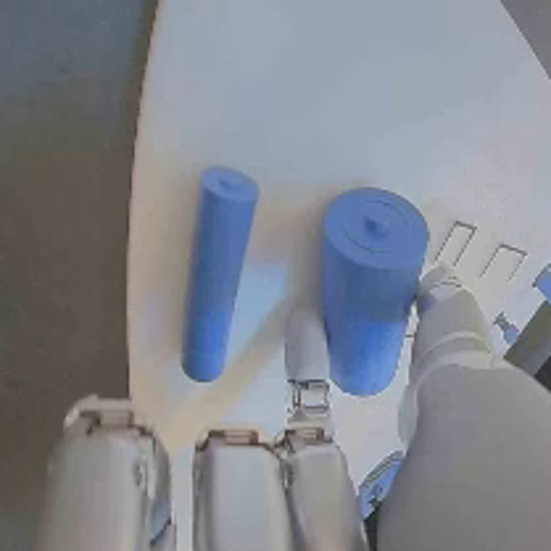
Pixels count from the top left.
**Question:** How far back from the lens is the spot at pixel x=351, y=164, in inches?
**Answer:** 4.3 in

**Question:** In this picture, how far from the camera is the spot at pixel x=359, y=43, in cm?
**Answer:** 9.0 cm

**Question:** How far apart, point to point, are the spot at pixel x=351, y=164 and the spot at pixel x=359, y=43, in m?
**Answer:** 0.030 m

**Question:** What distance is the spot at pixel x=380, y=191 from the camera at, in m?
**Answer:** 0.113 m

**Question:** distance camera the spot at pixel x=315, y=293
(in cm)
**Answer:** 13.3 cm

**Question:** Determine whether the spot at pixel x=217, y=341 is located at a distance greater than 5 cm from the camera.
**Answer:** yes

